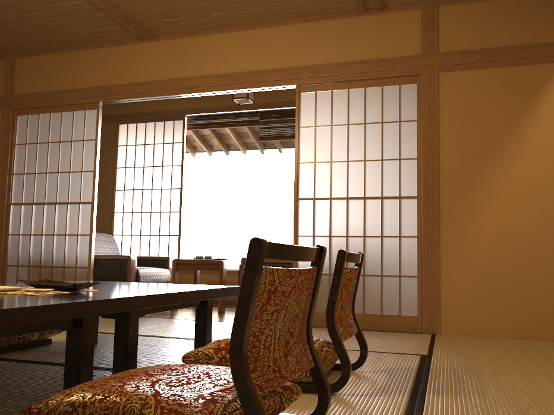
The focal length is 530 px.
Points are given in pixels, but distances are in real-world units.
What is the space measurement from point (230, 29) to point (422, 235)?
7.79 ft

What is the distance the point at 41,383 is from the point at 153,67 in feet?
10.9

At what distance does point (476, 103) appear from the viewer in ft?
12.7

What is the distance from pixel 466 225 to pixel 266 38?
2214 mm

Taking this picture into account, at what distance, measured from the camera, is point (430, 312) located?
380 cm

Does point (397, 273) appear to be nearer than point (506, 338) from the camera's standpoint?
No

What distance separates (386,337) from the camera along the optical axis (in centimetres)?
356

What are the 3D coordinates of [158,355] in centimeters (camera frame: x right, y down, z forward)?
(-61, 76, 271)

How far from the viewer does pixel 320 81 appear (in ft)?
13.9

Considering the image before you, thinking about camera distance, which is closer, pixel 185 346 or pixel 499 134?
pixel 185 346

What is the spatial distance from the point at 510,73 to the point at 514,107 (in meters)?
0.26

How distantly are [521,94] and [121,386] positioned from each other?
3.47 m

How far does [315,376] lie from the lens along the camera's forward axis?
5.08 ft

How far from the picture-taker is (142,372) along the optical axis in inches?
60.6

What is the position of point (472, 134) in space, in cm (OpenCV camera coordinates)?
(143, -53, 385)

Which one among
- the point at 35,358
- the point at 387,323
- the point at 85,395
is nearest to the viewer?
the point at 85,395

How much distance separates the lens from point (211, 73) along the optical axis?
15.0 feet

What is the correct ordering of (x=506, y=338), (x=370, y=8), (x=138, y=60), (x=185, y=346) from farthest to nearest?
(x=138, y=60), (x=370, y=8), (x=506, y=338), (x=185, y=346)

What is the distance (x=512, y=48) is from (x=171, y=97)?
2.79 metres

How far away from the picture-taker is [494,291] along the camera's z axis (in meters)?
3.69

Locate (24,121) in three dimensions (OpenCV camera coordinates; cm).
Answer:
(-419, -143, 877)

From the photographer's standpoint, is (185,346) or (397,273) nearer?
(185,346)

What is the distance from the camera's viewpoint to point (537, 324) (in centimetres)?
359
